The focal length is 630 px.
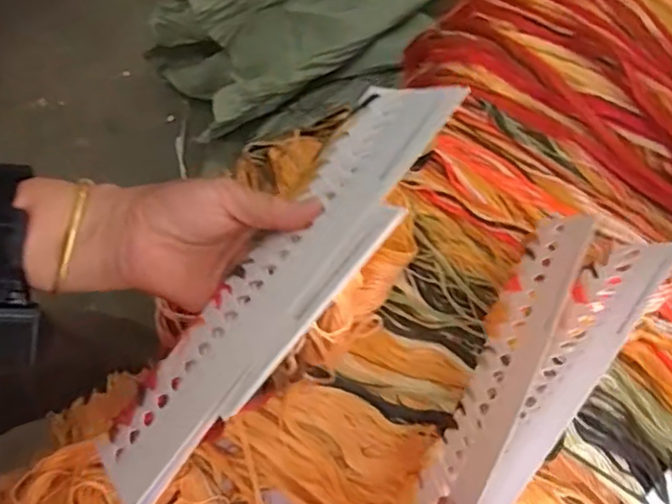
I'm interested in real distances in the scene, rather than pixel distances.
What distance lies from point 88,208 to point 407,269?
0.235 metres

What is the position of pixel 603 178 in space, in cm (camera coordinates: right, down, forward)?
(23.1, -6.3, 54.0)

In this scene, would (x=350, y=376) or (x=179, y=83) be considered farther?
(x=179, y=83)

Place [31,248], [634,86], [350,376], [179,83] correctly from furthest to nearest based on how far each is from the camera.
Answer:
1. [179,83]
2. [634,86]
3. [350,376]
4. [31,248]

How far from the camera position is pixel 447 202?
0.494 metres

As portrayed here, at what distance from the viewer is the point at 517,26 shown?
558mm

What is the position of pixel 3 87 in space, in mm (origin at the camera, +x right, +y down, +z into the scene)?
(-722, -357, 1376)

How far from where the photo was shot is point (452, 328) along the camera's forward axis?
469mm

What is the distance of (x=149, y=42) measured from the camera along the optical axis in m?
1.214

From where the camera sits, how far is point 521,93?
55.5 centimetres

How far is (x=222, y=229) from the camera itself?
35.4cm

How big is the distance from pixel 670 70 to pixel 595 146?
8.1cm

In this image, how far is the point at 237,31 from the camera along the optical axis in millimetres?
1148

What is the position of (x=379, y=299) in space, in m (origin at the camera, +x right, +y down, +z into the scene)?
(0.032, 0.035, 0.461)

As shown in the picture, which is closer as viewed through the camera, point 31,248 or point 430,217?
point 31,248

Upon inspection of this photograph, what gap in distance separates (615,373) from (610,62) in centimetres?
25.8

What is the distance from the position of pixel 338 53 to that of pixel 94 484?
0.748 metres

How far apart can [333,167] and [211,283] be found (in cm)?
9.9

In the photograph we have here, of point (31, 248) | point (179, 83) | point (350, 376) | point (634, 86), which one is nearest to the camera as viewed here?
point (31, 248)

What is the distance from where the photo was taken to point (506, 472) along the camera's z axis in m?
0.355

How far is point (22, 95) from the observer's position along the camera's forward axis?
54.12 inches

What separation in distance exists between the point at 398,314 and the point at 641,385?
0.618 ft

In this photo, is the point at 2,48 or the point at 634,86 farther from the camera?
the point at 2,48
